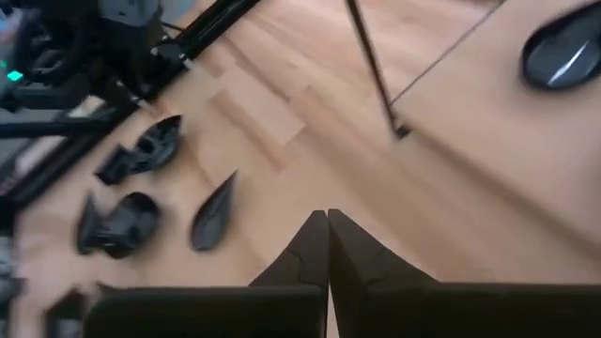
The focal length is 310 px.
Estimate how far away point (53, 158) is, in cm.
55.5
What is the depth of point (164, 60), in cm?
52.9
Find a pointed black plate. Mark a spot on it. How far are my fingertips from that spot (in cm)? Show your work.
Where the fingertips would meet: at (328, 223), depth ≈ 10.9 cm
Pointed black plate: at (211, 217), depth ≈ 34.4 cm
Forward = object depth - fingertip depth = 34.4 - 10.9 = 23.5 cm
Right of the fingertips ≈ -10.9 cm
Down from the fingertips ≈ 3.3 cm
Distance = √(forward² + right² + down²) = √(23.5² + (-10.9)² + 3.3²) = 26.1 cm
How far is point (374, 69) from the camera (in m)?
0.233
